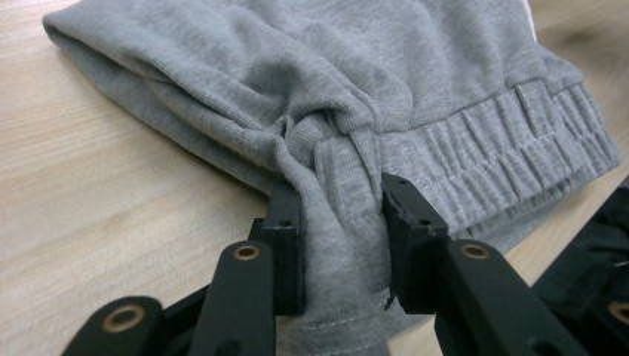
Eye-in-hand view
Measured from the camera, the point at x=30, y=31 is 15.3 cm away.
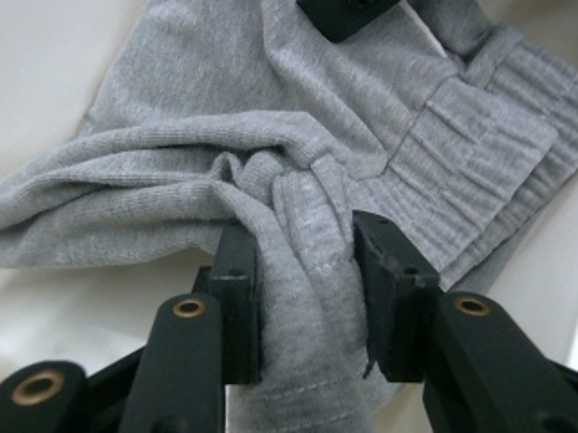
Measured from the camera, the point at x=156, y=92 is 16.3 cm away.
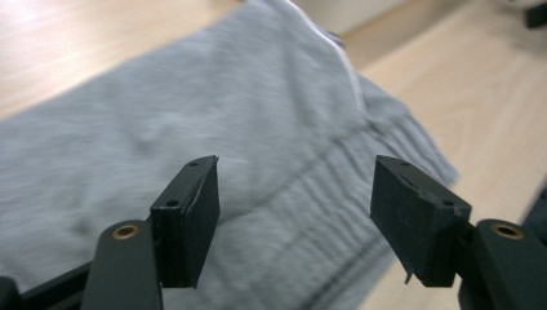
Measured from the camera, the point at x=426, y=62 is 24.9 cm away.
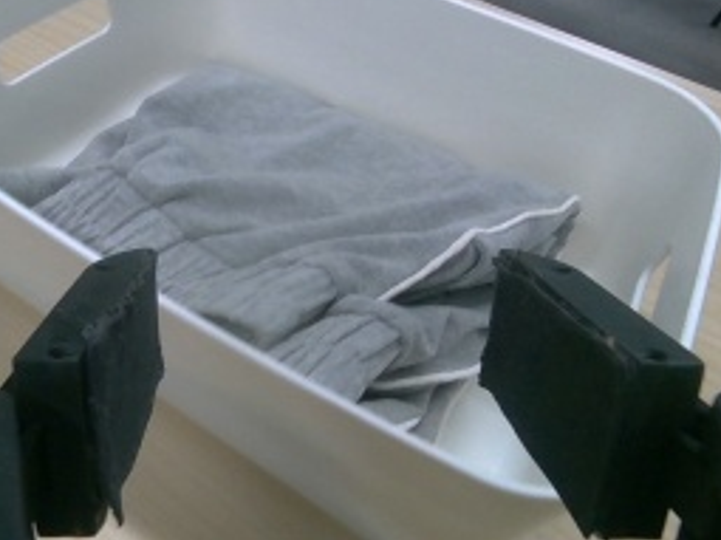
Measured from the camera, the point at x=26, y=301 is 24.5 cm away.
